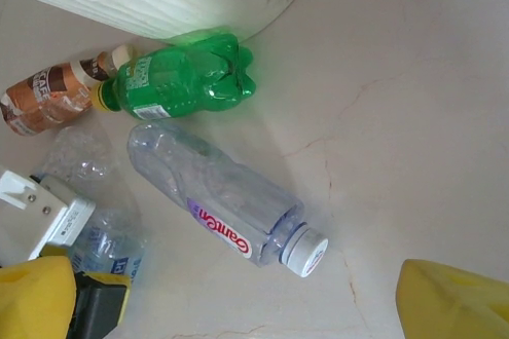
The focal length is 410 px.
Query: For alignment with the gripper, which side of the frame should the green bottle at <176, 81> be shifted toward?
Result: Right
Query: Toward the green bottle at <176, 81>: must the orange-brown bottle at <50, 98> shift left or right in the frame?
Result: Right
